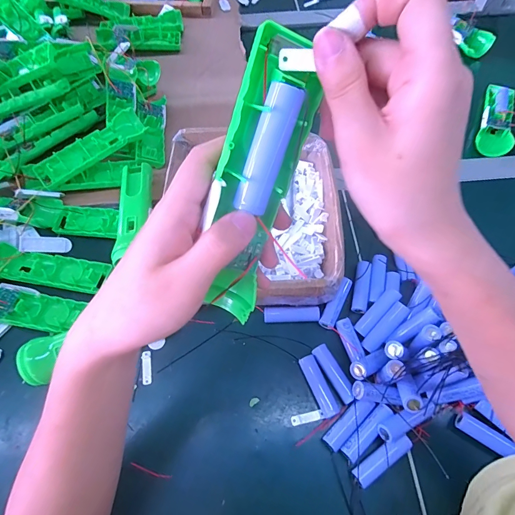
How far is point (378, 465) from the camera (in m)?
0.34
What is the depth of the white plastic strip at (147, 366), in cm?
39.7
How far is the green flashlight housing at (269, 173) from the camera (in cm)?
19.2
